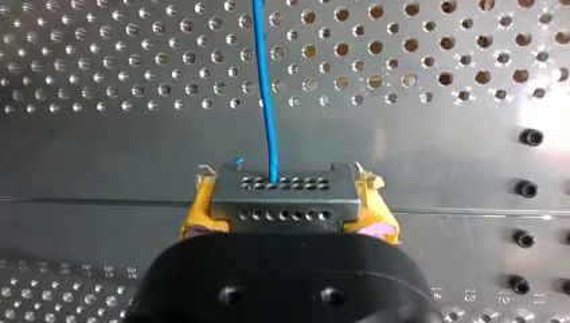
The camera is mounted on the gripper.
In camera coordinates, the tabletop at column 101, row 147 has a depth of 11.7 in.
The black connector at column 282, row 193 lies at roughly 4.6 in from the camera.
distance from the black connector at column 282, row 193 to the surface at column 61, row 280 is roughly 11.3 in
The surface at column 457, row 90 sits 10.1 in from the camera.
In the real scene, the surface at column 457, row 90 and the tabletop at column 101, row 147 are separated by 9.8 in, point to point.
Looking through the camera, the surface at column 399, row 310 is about 2.8 in away.
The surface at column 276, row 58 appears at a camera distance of 11.0 in.
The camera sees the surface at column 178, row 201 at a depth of 11.5 in.
